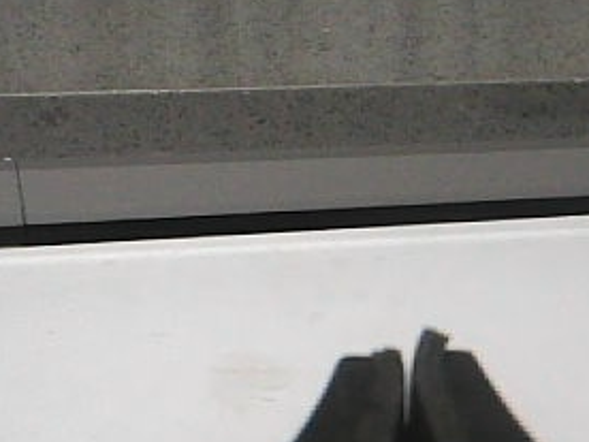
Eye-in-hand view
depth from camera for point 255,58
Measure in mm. 609
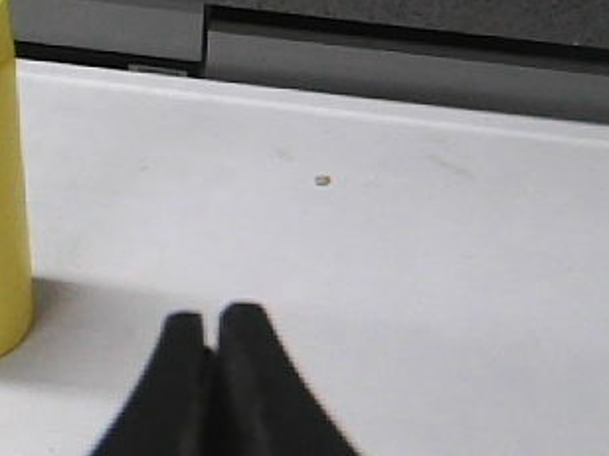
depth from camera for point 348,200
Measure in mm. 530
